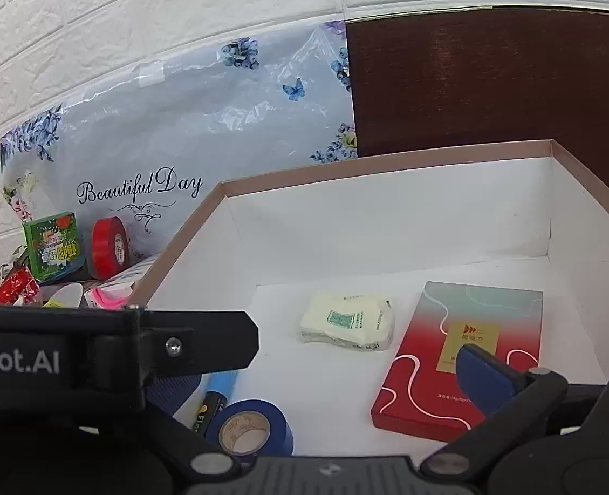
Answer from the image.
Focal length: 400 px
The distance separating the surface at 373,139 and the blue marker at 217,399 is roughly 0.25m.
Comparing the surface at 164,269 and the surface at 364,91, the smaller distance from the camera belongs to the surface at 164,269.
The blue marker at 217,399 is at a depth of 0.27m.
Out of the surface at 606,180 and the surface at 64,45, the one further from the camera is the surface at 64,45.
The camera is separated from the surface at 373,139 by 0.34m.
